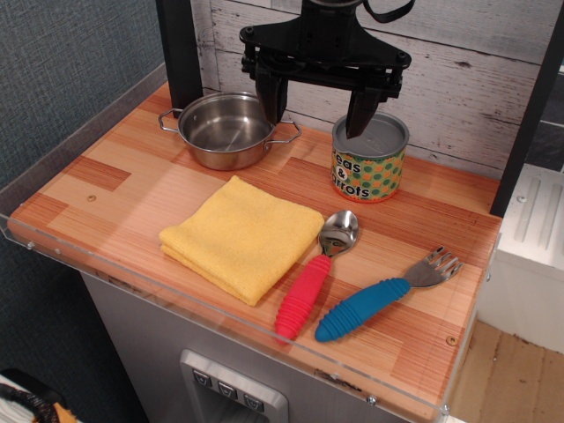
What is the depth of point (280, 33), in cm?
32.5
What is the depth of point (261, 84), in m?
0.34
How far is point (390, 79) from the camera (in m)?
0.33
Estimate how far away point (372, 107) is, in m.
0.33
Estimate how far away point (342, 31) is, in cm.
29.4
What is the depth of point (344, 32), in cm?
29.5
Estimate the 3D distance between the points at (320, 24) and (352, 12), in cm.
1.9
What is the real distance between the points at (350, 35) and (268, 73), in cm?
5.8
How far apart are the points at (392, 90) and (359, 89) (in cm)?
2.1
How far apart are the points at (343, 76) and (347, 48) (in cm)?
2.9
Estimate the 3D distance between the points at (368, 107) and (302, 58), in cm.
5.2
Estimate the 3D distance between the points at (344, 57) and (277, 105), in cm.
6.1
